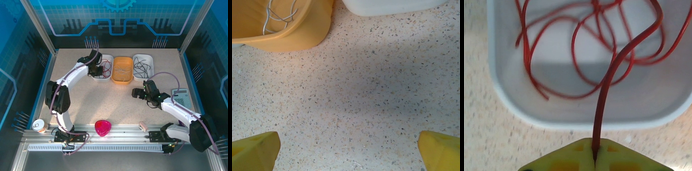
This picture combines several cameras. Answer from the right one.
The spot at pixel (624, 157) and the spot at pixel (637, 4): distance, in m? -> Looks like 0.176 m.
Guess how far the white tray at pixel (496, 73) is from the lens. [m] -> Close to 0.148 m.
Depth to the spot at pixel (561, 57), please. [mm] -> I'd say 207 mm.
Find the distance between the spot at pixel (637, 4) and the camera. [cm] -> Roughly 20.0 cm.
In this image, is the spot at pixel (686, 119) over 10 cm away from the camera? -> yes
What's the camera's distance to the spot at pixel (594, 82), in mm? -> Estimated at 208 mm.
